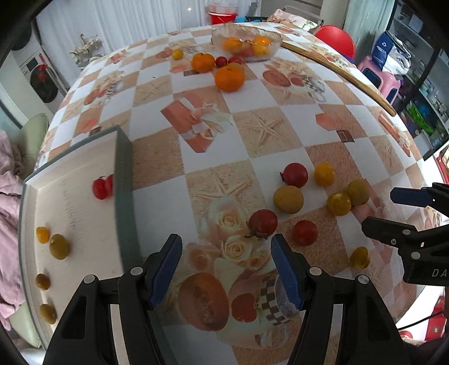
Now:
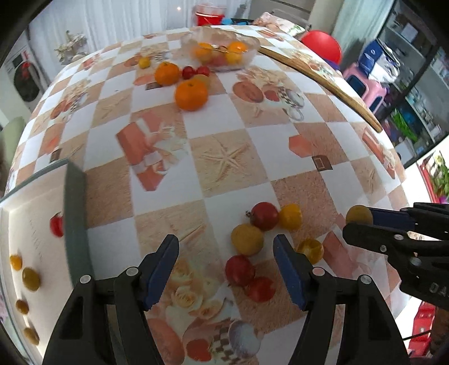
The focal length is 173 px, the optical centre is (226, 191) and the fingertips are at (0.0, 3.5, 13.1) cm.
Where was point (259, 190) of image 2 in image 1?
[296, 153]
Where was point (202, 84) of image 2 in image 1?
[238, 69]
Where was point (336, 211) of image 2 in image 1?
[361, 176]
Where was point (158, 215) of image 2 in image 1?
[209, 172]
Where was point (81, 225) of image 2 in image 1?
[128, 187]
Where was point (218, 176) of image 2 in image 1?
[260, 141]
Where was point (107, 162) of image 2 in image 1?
[153, 132]
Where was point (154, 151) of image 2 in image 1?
[201, 122]
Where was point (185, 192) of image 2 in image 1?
[233, 153]
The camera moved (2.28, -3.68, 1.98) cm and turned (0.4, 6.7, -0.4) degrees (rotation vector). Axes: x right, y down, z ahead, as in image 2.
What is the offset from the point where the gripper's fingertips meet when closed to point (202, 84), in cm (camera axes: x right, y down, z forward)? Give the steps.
Match in image 1: (238, 69)
Lens distortion: too large to triangulate
Estimated depth ≈ 16.7 cm
Right of the camera ≈ -2.7 cm
Down from the camera ≈ -12.1 cm
From the fingertips = (right, down, depth) - fingertips = (-2.7, -12.1, 16.7) - (0.0, 3.5, 13.1) = (-2.7, -15.6, 3.6) cm
Would closing now pinch that exact spot? no
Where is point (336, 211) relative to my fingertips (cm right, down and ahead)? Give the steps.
Match in image 1: (361, 176)
Lens distortion: too large to triangulate
Estimated depth ≈ 15.7 cm
Right of the camera ≈ 11.8 cm
Down from the camera ≈ 2.1 cm
From the fingertips = (right, down, depth) - fingertips = (11.8, 2.1, 15.7) - (0.0, 3.5, 13.1) = (11.8, -1.4, 2.6) cm
Would closing now pinch that exact spot? no
